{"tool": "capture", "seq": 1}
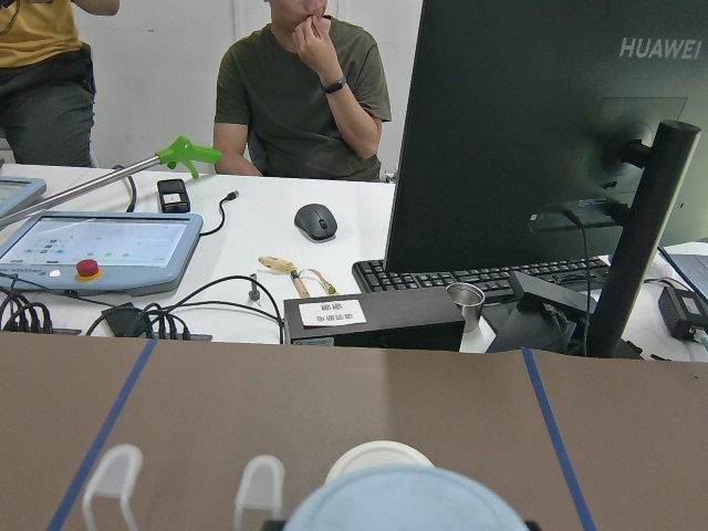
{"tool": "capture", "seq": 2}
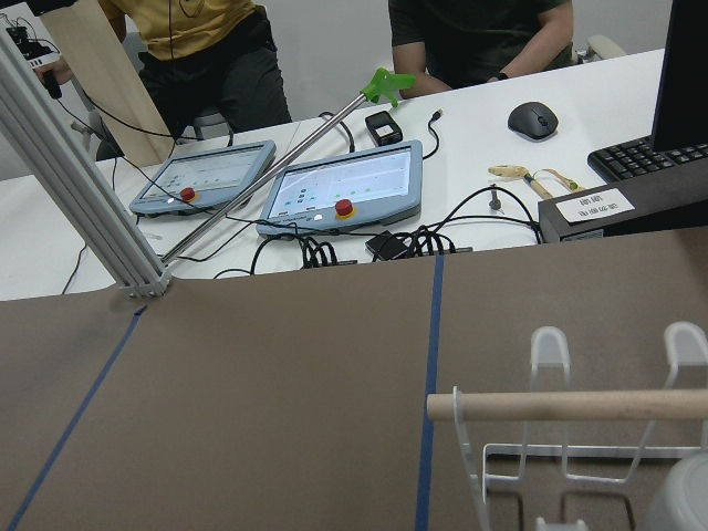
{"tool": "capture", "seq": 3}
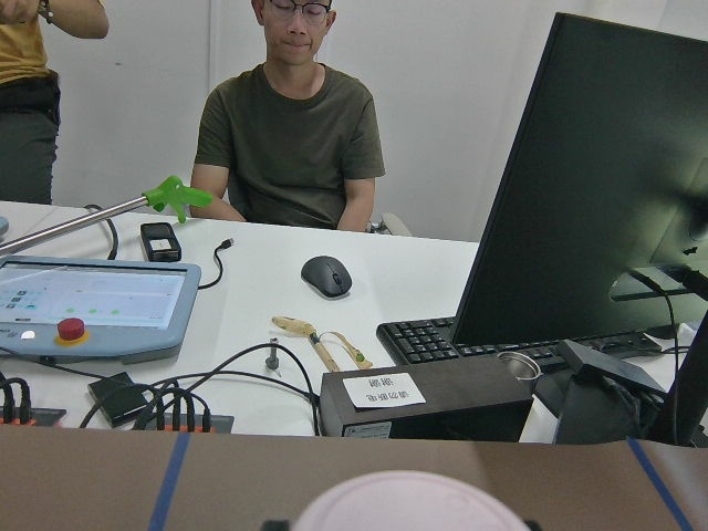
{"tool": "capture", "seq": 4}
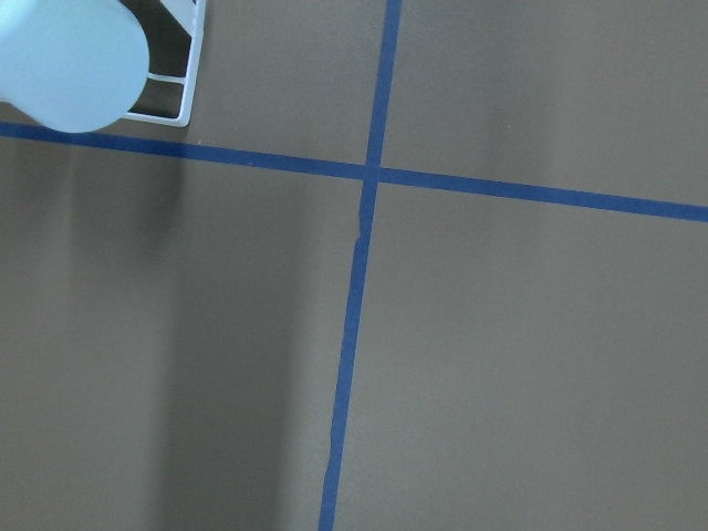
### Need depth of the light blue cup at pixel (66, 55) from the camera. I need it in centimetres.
around 21.2 cm

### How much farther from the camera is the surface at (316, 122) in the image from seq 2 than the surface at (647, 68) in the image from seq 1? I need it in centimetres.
71.9 cm

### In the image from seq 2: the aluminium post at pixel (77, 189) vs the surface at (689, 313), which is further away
the aluminium post at pixel (77, 189)

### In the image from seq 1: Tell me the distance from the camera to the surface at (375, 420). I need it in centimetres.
around 46.8 cm

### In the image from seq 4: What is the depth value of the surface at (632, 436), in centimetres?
around 34.0 cm

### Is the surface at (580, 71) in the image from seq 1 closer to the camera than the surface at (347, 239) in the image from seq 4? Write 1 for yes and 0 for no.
0

